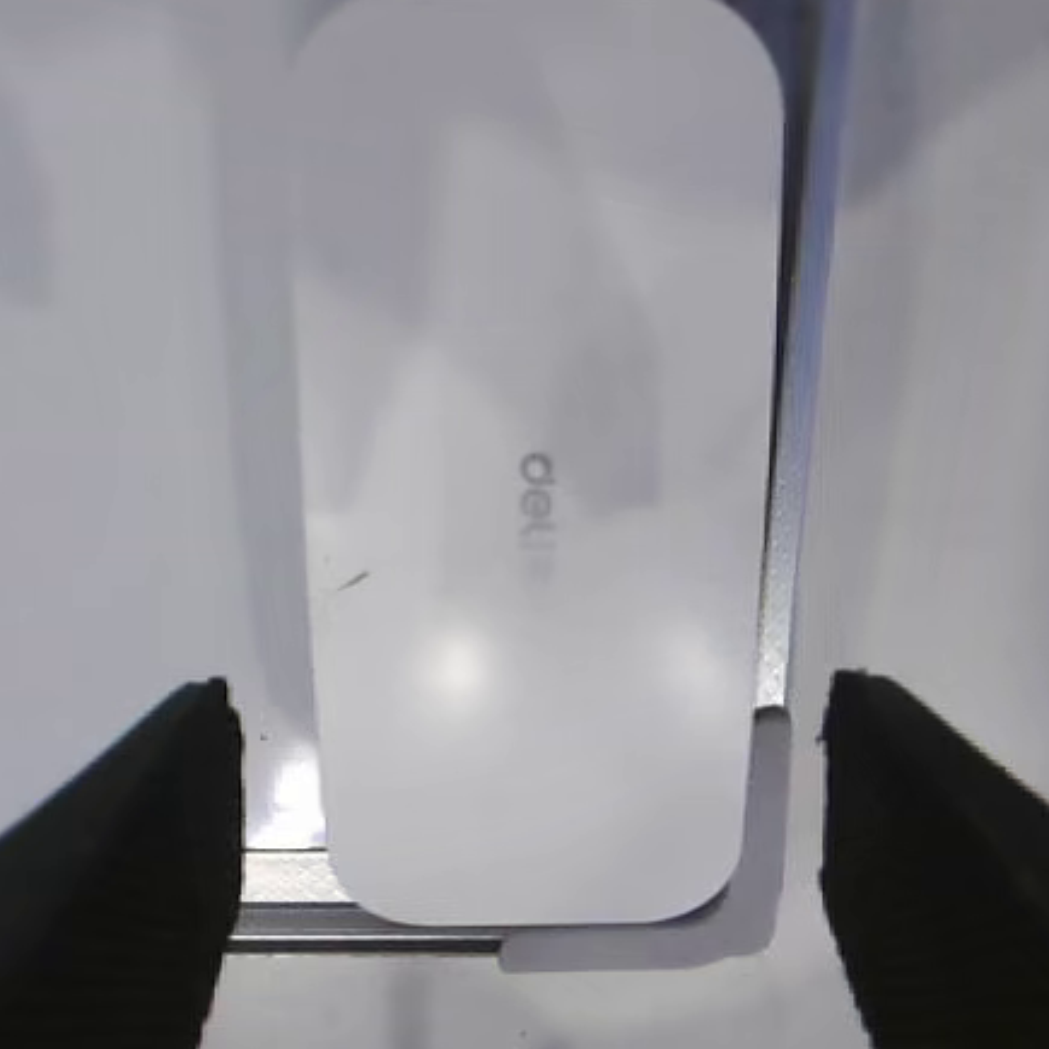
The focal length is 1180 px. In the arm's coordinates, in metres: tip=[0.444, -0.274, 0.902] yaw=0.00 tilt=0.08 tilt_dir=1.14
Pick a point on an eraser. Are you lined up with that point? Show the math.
Eraser: pixel (531, 449)
Where the gripper would land: (513, 594)
Gap right in the image ≈ 0.002 m
Gap up in the image ≈ 0.020 m
Image right, in the arm's axes = (cos(yaw), sin(yaw)) = (cos(0.00), sin(0.00)) = (1.000, 0.000)
Image up, in the arm's axes = (-sin(yaw), cos(yaw)) = (0.000, 1.000)
Move = gap right × image right + gap up × image up = 0.002 × (1.000, 0.000) + 0.020 × (0.000, 1.000) = (0.002, 0.020) m
Target = tip + move = (0.444, -0.274) + (0.002, 0.020) = (0.446, -0.254) m
Length of the move = √(0.002² + 0.020²) = 0.02010 m
Lined up (within 0.02 m)? 0.02010 ≥ 0.02, so no
